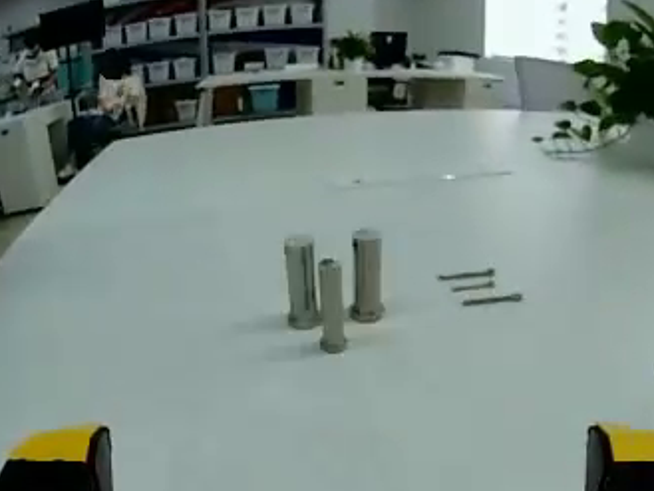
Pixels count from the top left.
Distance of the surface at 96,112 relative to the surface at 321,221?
They're about 394.1 centimetres apart.
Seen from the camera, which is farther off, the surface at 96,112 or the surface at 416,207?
That's the surface at 96,112.
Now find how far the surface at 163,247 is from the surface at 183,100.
The distance is about 494.2 centimetres.
